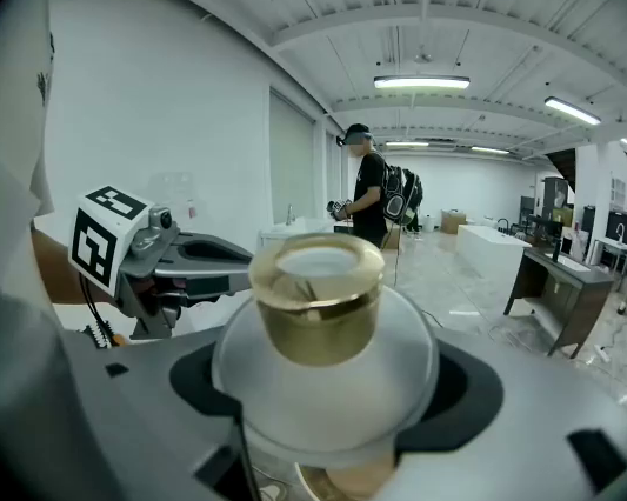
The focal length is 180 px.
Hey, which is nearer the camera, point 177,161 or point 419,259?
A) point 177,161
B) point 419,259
A
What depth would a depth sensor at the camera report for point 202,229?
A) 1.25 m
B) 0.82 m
A
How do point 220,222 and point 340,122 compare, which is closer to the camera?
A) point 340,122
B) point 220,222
B
